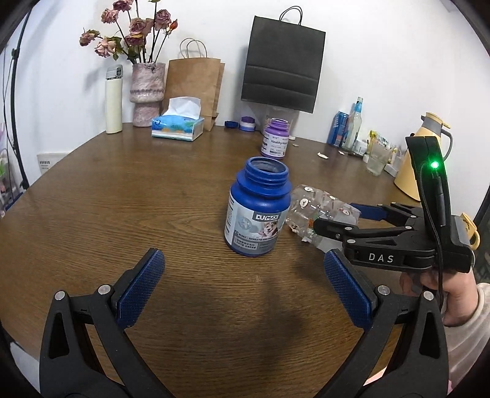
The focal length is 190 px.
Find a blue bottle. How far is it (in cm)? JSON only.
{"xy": [259, 200], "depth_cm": 16.9}
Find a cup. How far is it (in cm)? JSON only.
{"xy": [380, 155], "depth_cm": 52.1}
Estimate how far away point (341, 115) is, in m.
0.69
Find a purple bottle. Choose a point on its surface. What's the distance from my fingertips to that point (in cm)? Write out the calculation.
Where the fingertips would meet: pixel (243, 244), depth ≈ 13.1 cm
Purple bottle: pixel (276, 134), depth ≈ 44.0 cm
Forward = object depth - fingertip depth = 44.0 - 13.1 = 30.9 cm
Right of the fingertips ≈ 8.0 cm
Down from the fingertips ≈ -18.1 cm
Total distance = sqrt(forward^2 + right^2 + down^2) = sqrt(30.9^2 + 8.0^2 + (-18.1)^2) = 36.7 cm
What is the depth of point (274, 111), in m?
0.62
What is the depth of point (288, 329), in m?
0.14
